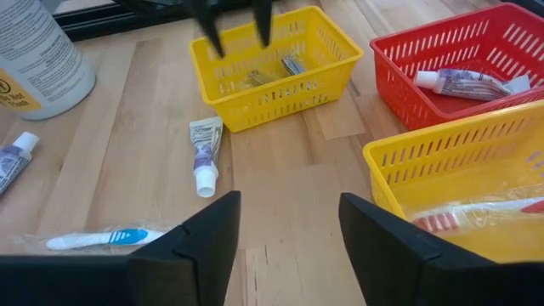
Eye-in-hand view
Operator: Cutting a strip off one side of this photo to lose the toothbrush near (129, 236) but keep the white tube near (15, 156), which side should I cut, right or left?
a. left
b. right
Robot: b
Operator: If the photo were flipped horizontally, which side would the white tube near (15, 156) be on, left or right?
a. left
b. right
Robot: b
